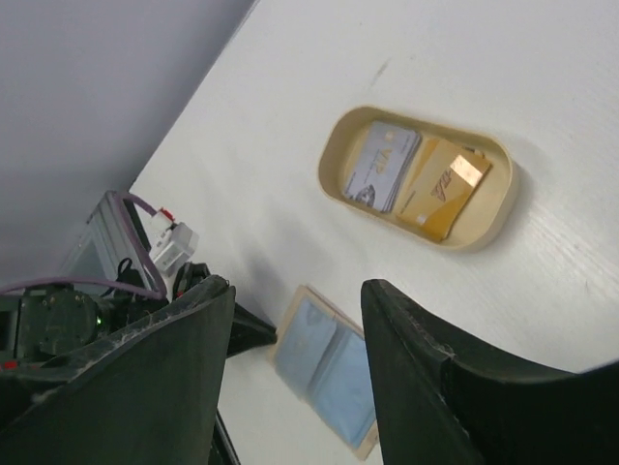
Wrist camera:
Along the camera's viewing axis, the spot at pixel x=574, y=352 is 31.9cm out.
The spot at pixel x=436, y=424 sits 7.0cm from the camera.
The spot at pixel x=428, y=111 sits 42.0cm from the camera.
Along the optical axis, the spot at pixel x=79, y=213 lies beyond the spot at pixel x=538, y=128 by 42.9cm.
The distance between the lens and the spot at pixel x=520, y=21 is 37.8cm.
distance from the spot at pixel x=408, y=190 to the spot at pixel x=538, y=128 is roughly 12.2cm
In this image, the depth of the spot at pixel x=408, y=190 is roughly 40.8cm.
